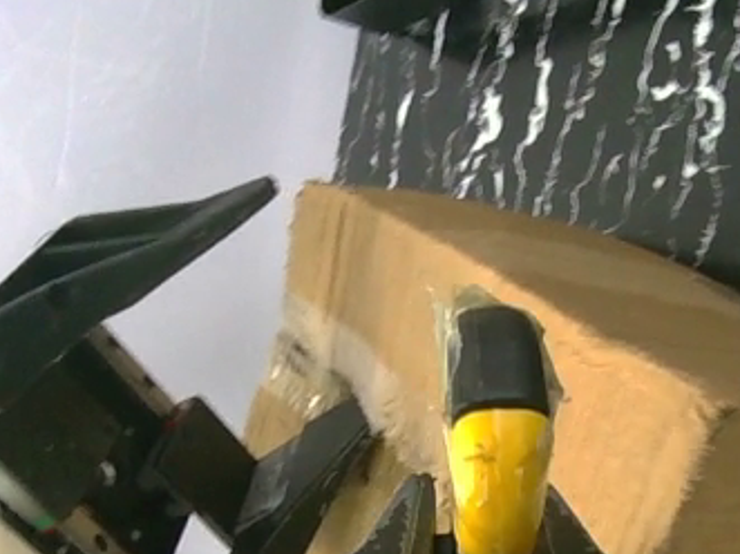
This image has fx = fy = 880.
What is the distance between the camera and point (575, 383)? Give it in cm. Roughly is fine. roughly 22 centimeters
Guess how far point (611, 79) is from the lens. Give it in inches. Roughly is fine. roughly 19 inches
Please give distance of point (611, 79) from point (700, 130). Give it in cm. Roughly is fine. roughly 8 centimeters
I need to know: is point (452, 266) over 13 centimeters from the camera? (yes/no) yes
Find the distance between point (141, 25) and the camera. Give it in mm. roughly 793 millimeters
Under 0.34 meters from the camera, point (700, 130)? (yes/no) no
